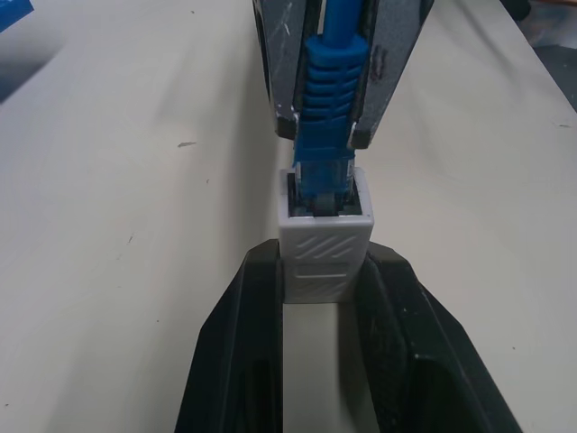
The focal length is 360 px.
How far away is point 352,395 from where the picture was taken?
0.271ft

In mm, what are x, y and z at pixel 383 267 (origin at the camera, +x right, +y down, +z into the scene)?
(20, 11, 77)

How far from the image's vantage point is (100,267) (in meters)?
0.10

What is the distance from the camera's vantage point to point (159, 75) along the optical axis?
0.17 metres

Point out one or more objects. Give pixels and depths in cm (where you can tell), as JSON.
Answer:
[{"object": "small white boxy plastic coupler", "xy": [325, 236], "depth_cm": 7.6}, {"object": "thin light-blue cable", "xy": [326, 91]}]

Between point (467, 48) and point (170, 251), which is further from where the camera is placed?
point (467, 48)

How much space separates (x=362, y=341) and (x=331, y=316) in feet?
0.05

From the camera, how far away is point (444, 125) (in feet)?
0.50

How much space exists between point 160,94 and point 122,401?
13.0cm

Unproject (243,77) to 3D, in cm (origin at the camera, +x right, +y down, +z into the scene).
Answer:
(-2.2, -6.9, 17.4)

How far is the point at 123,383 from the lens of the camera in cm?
8.6

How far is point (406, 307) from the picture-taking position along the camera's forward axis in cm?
6.5

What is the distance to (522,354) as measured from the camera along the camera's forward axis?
92mm

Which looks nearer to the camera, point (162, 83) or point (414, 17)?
point (414, 17)

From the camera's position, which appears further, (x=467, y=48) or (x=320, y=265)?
(x=467, y=48)

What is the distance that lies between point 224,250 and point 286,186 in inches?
1.57

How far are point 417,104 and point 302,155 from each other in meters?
0.12

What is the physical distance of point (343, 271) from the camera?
0.08 metres
